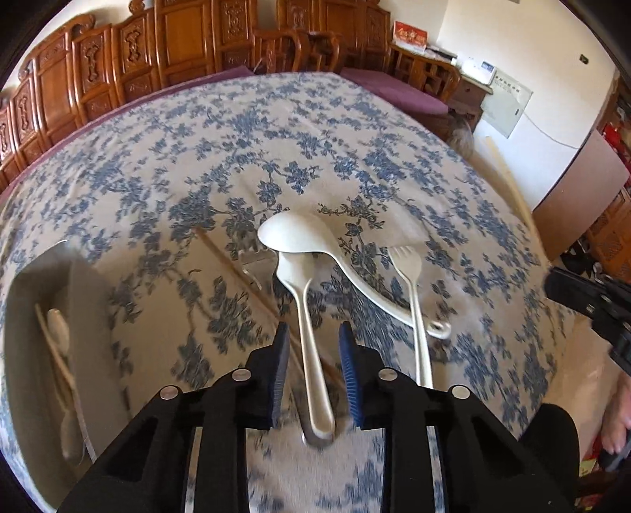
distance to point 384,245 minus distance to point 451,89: -601 millimetres.
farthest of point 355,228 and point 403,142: Point 403,142.
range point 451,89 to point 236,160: 1217 millimetres.
